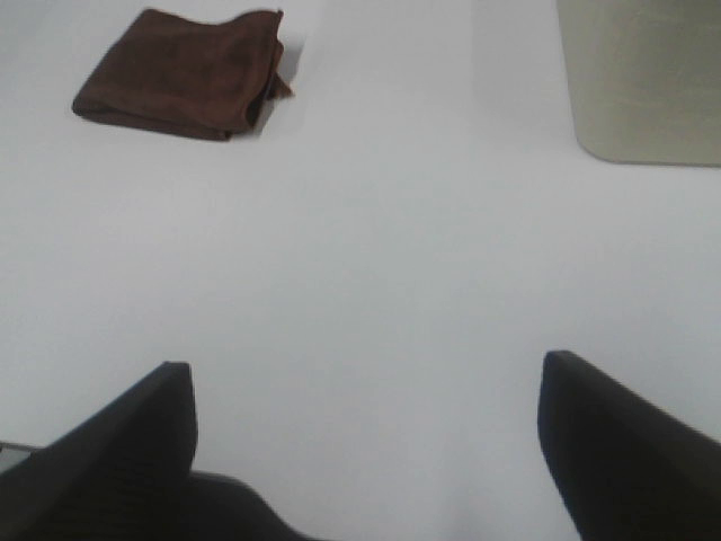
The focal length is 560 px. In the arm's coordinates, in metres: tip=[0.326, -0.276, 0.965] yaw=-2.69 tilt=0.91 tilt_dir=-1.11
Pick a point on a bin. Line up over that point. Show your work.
Bin: at (642, 79)
Where the gripper would land: (355, 520)
Gap right in the image ≈ 0.188 m
Gap up in the image ≈ 0.253 m
Image right, in the arm's axes = (cos(yaw), sin(yaw)) = (cos(-2.69), sin(-2.69)) = (-0.900, -0.436)
Image up, in the arm's axes = (-sin(yaw), cos(yaw)) = (0.436, -0.900)
Move = gap right · image right + gap up · image up = 0.188 · (-0.900, -0.436) + 0.253 · (0.436, -0.900) = (-0.059, -0.310) m
Target = tip + move = (0.326, -0.276) + (-0.059, -0.310) = (0.267, -0.586) m
Length of the move = √((-0.059)² + (-0.310)²) = 0.316 m
Lined up to begin with (within 0.02 m)? 0.316 ≥ 0.02, so no
